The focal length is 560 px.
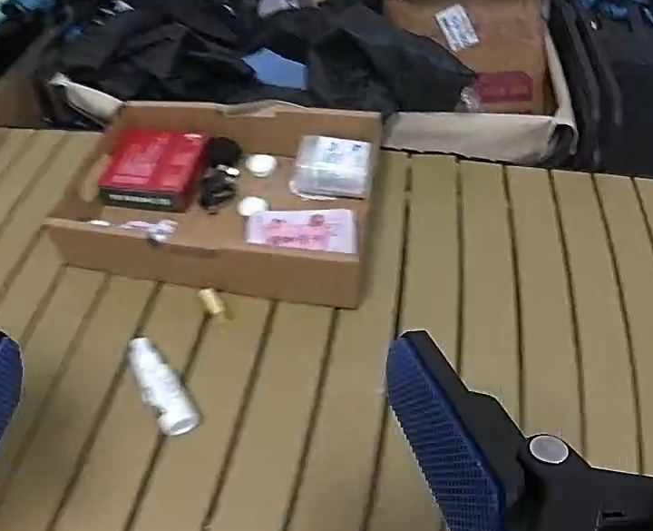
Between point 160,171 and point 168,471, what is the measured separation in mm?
327

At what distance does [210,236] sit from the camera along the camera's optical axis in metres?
0.573

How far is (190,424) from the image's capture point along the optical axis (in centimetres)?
43.4

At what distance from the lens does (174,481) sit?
1.346 ft

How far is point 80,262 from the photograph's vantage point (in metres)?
0.537

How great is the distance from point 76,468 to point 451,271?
38.5 centimetres

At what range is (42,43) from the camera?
0.894m

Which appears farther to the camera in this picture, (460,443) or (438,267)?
(438,267)

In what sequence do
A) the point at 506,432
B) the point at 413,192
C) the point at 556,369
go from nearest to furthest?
1. the point at 506,432
2. the point at 556,369
3. the point at 413,192

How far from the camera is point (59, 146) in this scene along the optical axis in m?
0.687

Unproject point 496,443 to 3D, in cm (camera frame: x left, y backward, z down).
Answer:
(-3.0, -9.0, 3.1)

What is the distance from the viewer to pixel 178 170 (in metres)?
0.586

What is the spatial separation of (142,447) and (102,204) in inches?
11.78

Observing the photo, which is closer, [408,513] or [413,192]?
[408,513]

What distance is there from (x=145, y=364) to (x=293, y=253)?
157mm

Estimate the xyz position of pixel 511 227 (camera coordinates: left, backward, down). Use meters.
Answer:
(-0.198, -0.574, -0.035)

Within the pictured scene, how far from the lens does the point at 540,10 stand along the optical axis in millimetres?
680

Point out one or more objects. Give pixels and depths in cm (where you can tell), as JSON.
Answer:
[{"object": "slatted tan table", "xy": [531, 341], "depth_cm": 48.8}, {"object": "pink packet", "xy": [305, 228], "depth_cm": 54.8}, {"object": "clear packet", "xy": [331, 165]}, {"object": "shallow cardboard tray", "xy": [215, 263], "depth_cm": 49.4}, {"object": "red box", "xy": [156, 160], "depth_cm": 60.0}]
